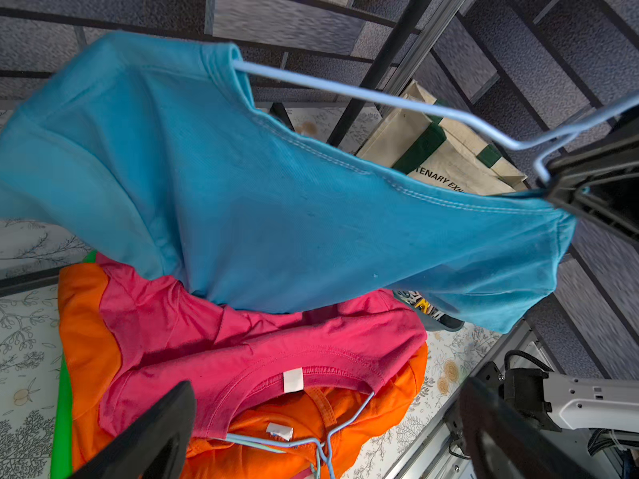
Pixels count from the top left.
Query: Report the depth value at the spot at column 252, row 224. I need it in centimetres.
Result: Close to 21.5 cm.
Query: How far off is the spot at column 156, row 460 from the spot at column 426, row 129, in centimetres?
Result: 51.8 cm or so.
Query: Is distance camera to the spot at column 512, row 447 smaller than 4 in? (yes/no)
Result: Yes
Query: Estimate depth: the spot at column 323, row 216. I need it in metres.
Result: It's roughly 0.194 m from the lens.
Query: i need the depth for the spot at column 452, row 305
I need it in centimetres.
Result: 24.1 cm.
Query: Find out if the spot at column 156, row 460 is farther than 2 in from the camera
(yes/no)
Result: Yes
